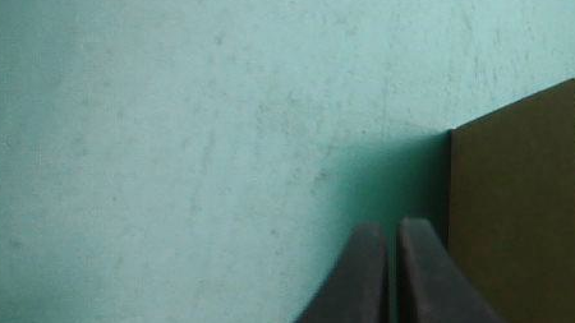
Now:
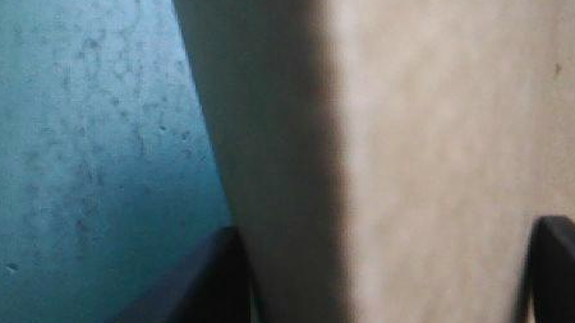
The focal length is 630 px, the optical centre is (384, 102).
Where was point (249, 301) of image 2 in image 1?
on the gripper
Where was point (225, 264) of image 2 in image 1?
on the gripper
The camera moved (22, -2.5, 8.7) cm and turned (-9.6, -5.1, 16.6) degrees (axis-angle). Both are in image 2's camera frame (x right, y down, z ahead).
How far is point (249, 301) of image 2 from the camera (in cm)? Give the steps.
Same point in image 1: it moves with the camera, so can't triangulate
Depth by eye ≈ 11.6 cm
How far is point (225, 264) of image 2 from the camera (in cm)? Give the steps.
Same point in image 1: it moves with the camera, so can't triangulate
Depth by eye ≈ 10.3 cm
